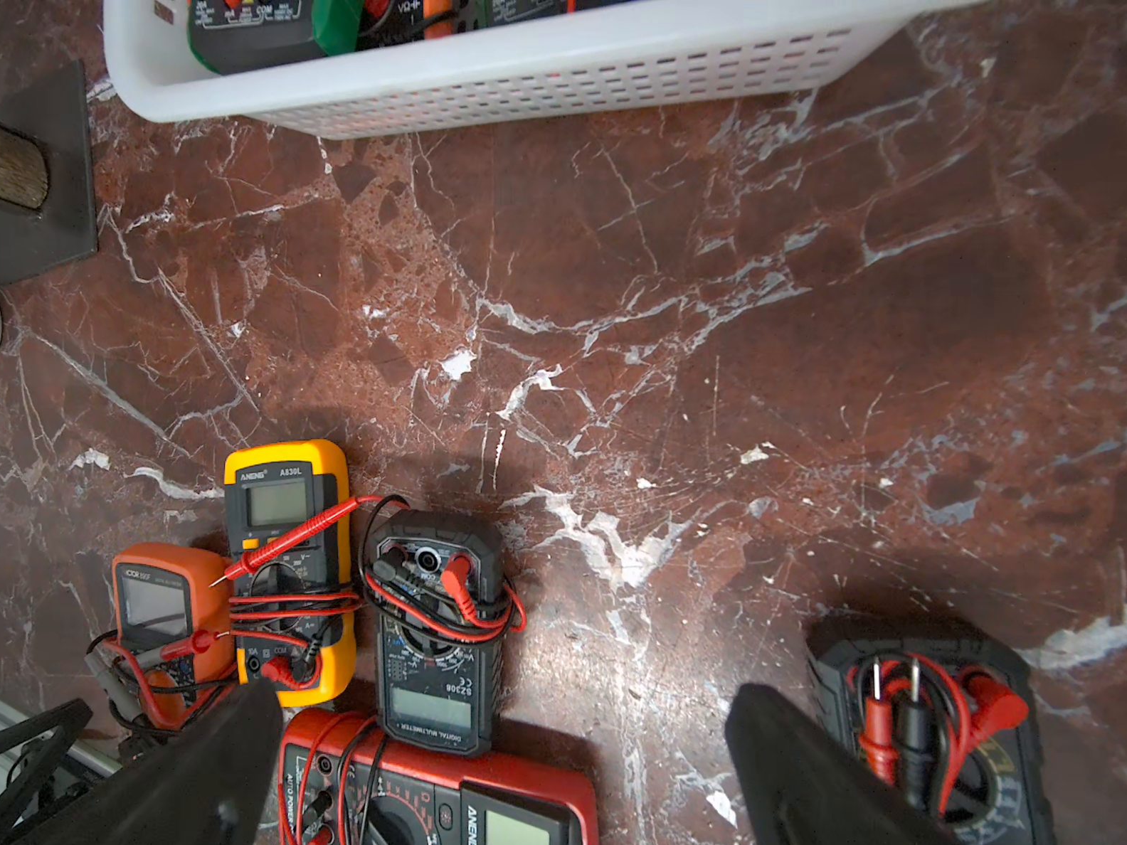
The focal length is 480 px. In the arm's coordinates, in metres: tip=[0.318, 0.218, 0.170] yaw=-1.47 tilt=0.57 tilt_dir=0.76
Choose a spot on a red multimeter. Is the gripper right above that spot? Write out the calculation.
Red multimeter: at (452, 804)
Where the gripper would land: (620, 528)
Gap right in the picture ≈ -0.080 m
Gap up in the picture ≈ -0.136 m
Picture right, in the arm's axes = (cos(yaw), sin(yaw)) = (cos(-1.47), sin(-1.47)) = (0.101, -0.995)
Picture up, in the arm's axes = (-sin(yaw), cos(yaw)) = (0.995, 0.101)
Move = gap right · picture right + gap up · picture up = -0.080 · (0.101, -0.995) + (-0.136) · (0.995, 0.101) = (-0.143, 0.066) m
Target = tip + move = (0.318, 0.218) + (-0.143, 0.066) = (0.175, 0.284) m
Distance to move = √((-0.143)² + 0.066²) = 0.157 m
Lined up (within 0.02 m)? 0.157 ≥ 0.02, so no
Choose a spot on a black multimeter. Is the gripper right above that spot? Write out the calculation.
Black multimeter: at (437, 680)
Where the gripper would land: (620, 528)
Gap right in the picture ≈ -0.086 m
Gap up in the picture ≈ -0.074 m
Picture right, in the arm's axes = (cos(yaw), sin(yaw)) = (cos(-1.47), sin(-1.47)) = (0.101, -0.995)
Picture up, in the arm's axes = (-sin(yaw), cos(yaw)) = (0.995, 0.101)
Move = gap right · picture right + gap up · picture up = -0.086 · (0.101, -0.995) + (-0.074) · (0.995, 0.101) = (-0.082, 0.078) m
Target = tip + move = (0.318, 0.218) + (-0.082, 0.078) = (0.236, 0.296) m
Distance to move = √((-0.082)² + 0.078²) = 0.113 m
Lined up (within 0.02 m)? 0.113 ≥ 0.02, so no
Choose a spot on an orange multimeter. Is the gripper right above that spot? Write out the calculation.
Orange multimeter: at (171, 602)
Where the gripper would land: (620, 528)
Gap right in the picture ≈ -0.273 m
Gap up in the picture ≈ -0.059 m
Picture right, in the arm's axes = (cos(yaw), sin(yaw)) = (cos(-1.47), sin(-1.47)) = (0.101, -0.995)
Picture up, in the arm's axes = (-sin(yaw), cos(yaw)) = (0.995, 0.101)
Move = gap right · picture right + gap up · picture up = -0.273 · (0.101, -0.995) + (-0.059) · (0.995, 0.101) = (-0.086, 0.266) m
Target = tip + move = (0.318, 0.218) + (-0.086, 0.266) = (0.232, 0.484) m
Distance to move = √((-0.086)² + 0.266²) = 0.280 m
Lined up (within 0.02 m)? 0.280 ≥ 0.02, so no
